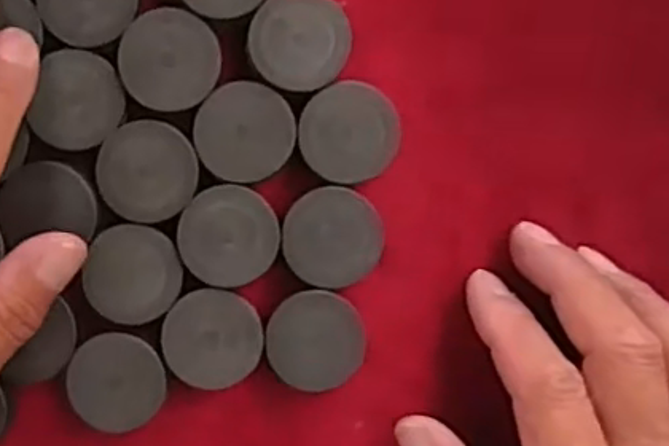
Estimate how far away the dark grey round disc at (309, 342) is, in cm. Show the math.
Edges: (314, 289), (314, 395)
Actual size ≈ 3.5 cm
Size in pixels = 395 - 289 = 106 px
Focal length ≈ 900 px
Distance from the camera = focal length × actual size / size in pixels = 900 × 3.5 / 106 = 29.7 cm
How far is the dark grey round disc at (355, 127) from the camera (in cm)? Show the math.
Edges: (351, 80), (351, 187)
Actual size ≈ 3.5 cm
Size in pixels = 187 - 80 = 107 px
Distance from the camera = focal length × actual size / size in pixels = 900 × 3.5 / 107 = 29.4 cm
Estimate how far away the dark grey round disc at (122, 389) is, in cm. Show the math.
Edges: (115, 332), (115, 435)
Actual size ≈ 3.4 cm
Size in pixels = 435 - 332 = 103 px
Distance from the camera = focal length × actual size / size in pixels = 900 × 3.4 / 103 = 29.7 cm
